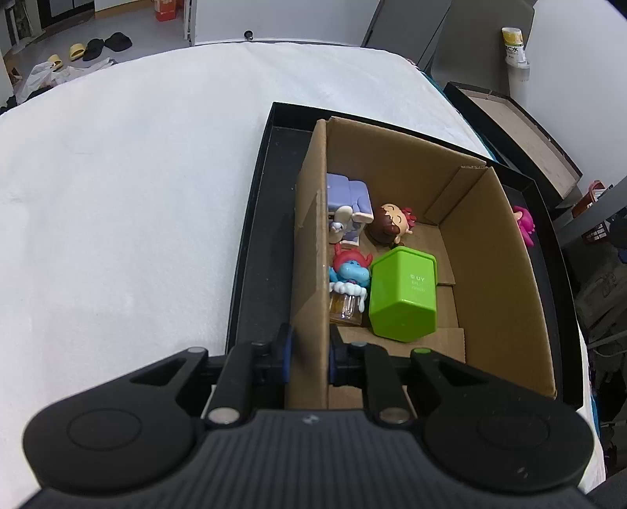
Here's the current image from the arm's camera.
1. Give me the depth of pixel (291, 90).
roughly 0.36 meters
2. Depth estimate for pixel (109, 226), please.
roughly 0.22 meters
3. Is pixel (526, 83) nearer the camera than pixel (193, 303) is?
no
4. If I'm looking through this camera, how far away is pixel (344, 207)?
roughly 0.22 meters
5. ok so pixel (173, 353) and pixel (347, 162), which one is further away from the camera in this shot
pixel (347, 162)
